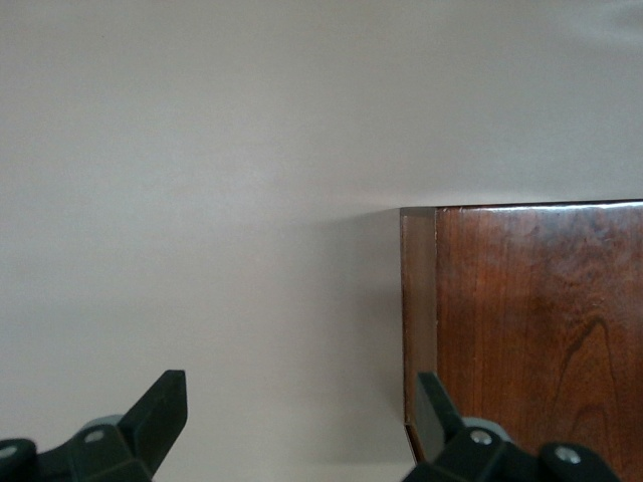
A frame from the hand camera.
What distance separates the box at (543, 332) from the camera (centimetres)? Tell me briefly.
The estimated depth of the box at (543, 332) from the camera is 38 cm.
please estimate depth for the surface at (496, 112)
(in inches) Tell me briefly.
The z-distance from the camera to the surface at (496, 112) is 22 in.
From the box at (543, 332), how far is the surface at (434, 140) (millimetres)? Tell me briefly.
The box at (543, 332) and the surface at (434, 140) sit about 314 mm from each other.
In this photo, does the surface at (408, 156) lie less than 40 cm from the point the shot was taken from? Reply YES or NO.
NO.
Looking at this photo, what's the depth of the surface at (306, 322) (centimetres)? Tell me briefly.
Relative to the camera, the surface at (306, 322) sits at a depth of 60 cm.
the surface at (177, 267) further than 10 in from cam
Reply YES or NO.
YES.
